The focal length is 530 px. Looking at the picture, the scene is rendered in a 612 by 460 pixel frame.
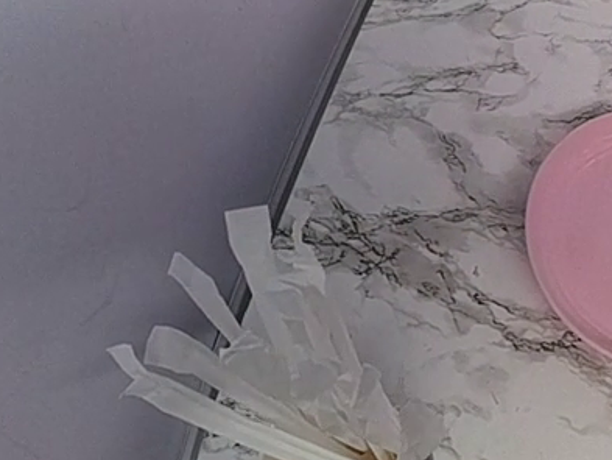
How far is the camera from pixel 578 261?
329 mm

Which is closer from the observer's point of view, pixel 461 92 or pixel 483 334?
pixel 483 334

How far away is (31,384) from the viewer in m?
0.312

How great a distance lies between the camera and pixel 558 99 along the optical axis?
1.288 ft

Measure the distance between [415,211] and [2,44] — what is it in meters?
0.312

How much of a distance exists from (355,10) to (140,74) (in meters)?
0.272

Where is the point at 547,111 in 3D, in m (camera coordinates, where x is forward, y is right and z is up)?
(0.392, 0.194, 0.100)

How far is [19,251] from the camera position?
0.296 m

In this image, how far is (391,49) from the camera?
48.1 centimetres

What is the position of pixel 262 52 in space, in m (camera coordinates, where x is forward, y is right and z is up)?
(0.460, -0.042, 0.160)

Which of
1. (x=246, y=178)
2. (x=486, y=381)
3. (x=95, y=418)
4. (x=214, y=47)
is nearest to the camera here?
(x=486, y=381)

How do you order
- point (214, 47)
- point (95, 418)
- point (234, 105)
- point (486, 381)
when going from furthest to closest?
point (234, 105) → point (214, 47) → point (95, 418) → point (486, 381)

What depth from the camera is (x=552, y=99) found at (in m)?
0.395

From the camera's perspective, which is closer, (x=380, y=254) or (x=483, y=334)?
(x=483, y=334)

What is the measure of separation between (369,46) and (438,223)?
0.208m

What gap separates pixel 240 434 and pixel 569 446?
224 mm

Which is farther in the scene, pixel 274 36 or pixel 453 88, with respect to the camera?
pixel 274 36

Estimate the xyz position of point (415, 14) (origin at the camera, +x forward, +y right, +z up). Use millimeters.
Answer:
(489, 103, 216)

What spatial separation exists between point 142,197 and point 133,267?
52mm

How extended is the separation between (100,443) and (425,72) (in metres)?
0.416

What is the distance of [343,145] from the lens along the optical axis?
0.455m

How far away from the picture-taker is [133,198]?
0.371 metres

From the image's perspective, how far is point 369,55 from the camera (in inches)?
19.24
